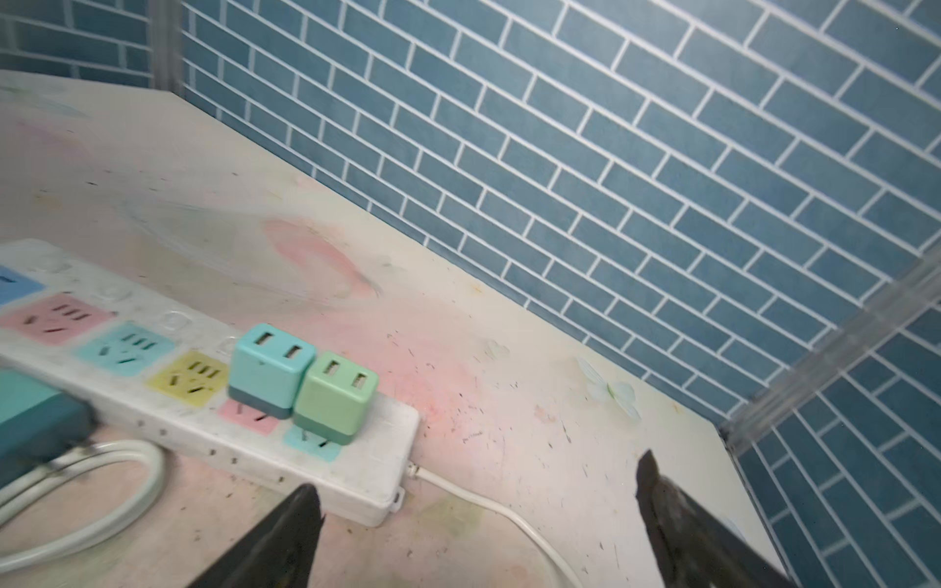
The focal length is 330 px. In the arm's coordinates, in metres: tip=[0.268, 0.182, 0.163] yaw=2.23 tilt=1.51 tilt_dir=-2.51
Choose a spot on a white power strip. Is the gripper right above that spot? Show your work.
White power strip: pixel (262, 450)
Spot straight below the gripper: below the image
Offset right in the image ≈ -0.086 m
Offset up in the image ≈ 0.075 m
Image right, in the arm's axes = (cos(yaw), sin(yaw)) = (cos(2.23), sin(2.23)) = (-0.612, 0.790)
Image up, in the arm's axes = (-sin(yaw), cos(yaw)) = (-0.790, -0.612)
Move = offset right · image right + offset up · image up = -0.086 · (-0.612, 0.790) + 0.075 · (-0.790, -0.612) = (-0.007, -0.114) m
Target = tip + move = (0.268, 0.182) + (-0.007, -0.114) = (0.261, 0.068) m
Length of the move = √((-0.007)² + (-0.114)²) = 0.114 m
Lined up (within 0.02 m)? 0.114 ≥ 0.02, so no
